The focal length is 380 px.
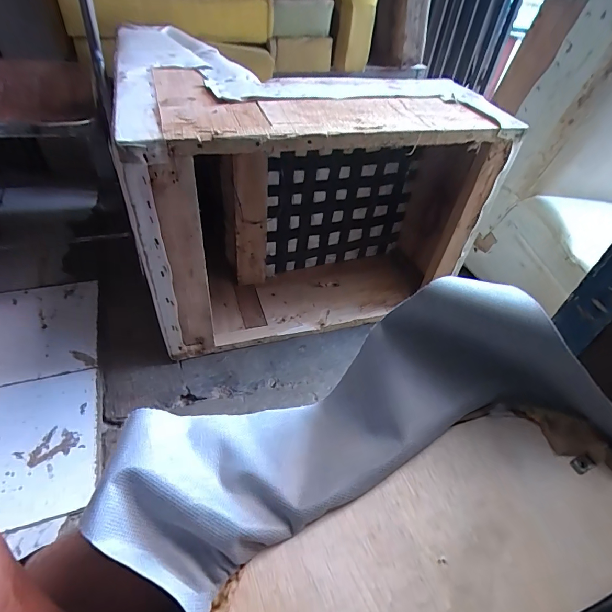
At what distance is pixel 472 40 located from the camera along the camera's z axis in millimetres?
1957

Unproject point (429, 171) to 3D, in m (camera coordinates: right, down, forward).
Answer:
(0.330, -0.360, 1.014)

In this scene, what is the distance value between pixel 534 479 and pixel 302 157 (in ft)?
2.499

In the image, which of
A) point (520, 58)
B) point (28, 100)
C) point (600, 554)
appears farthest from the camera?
point (520, 58)

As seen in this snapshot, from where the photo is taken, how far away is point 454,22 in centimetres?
185.8

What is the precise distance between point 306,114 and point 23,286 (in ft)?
2.624

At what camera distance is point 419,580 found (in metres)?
0.275

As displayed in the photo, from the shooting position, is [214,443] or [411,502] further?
[214,443]

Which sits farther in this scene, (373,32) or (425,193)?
(373,32)

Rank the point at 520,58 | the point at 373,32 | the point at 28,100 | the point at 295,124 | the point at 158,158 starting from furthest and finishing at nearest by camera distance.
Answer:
the point at 373,32 → the point at 520,58 → the point at 28,100 → the point at 295,124 → the point at 158,158

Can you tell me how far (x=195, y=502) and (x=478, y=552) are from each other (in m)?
0.217

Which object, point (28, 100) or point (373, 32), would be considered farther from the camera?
point (373, 32)

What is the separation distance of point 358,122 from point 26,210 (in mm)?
1054

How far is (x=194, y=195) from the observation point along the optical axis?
1.963ft

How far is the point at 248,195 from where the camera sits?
82.9cm

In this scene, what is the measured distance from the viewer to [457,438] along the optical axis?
0.330 meters

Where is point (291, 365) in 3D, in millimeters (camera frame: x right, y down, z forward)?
(-35, 142, 897)

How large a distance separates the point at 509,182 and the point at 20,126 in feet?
3.785

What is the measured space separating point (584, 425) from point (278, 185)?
753 millimetres

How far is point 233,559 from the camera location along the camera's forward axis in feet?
0.972

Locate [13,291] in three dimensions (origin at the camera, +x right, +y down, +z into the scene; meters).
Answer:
(-0.714, -0.035, 0.924)

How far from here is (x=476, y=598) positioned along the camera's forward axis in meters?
0.264

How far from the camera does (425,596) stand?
0.269m
